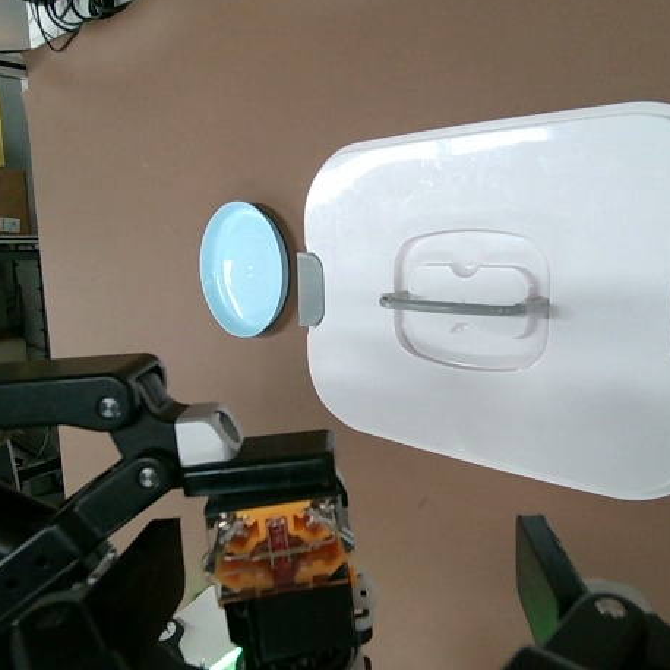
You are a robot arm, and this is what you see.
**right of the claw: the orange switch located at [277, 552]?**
No.

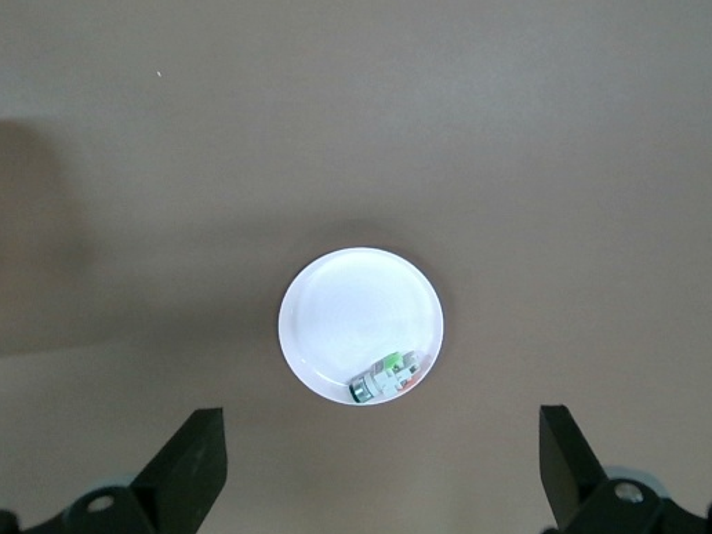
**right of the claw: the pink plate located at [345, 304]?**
No.

